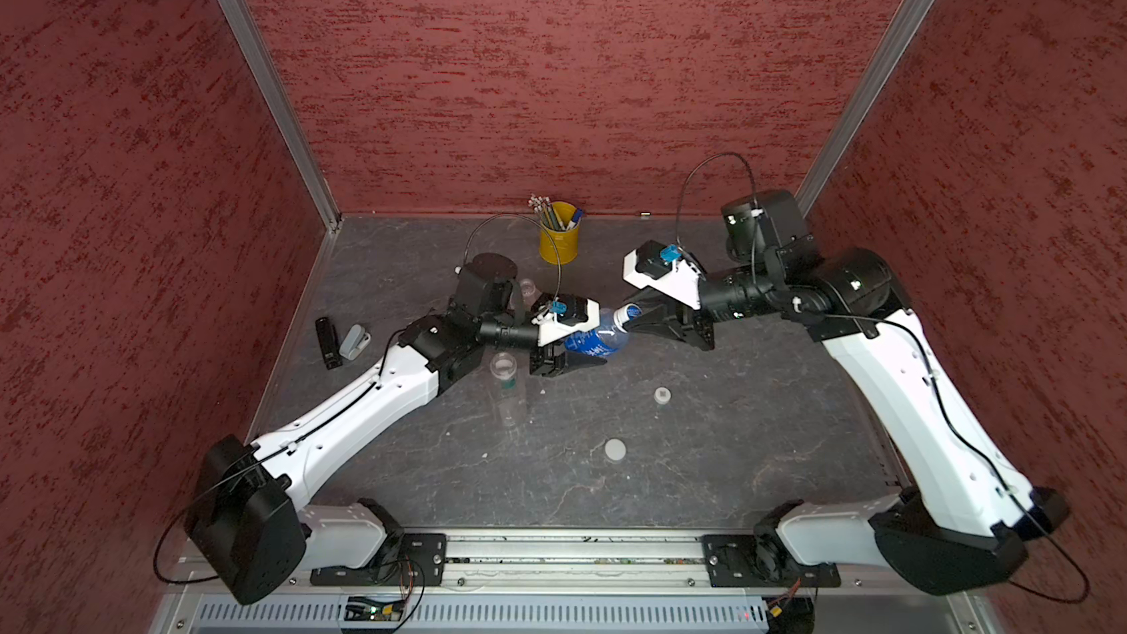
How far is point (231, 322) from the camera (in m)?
0.87
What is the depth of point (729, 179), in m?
1.18
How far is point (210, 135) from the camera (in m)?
0.82
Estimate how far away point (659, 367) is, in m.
0.98
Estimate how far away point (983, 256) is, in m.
0.74
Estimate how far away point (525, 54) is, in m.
0.93
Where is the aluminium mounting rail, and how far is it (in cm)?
(453, 561), 76.5 cm
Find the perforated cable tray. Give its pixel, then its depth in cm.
(539, 614), 71.6 cm
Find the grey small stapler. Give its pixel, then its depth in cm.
(357, 340), 97.1 cm
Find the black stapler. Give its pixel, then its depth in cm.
(328, 338), 97.1 cm
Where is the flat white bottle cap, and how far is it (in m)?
(615, 449), 0.867 m
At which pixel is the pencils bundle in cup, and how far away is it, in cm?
(545, 209), 101.6 cm
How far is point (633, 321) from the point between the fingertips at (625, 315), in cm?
3.0
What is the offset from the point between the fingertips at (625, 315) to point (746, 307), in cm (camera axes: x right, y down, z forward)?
11.2, -1.9, -10.0
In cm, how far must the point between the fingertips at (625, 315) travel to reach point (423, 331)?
25.3
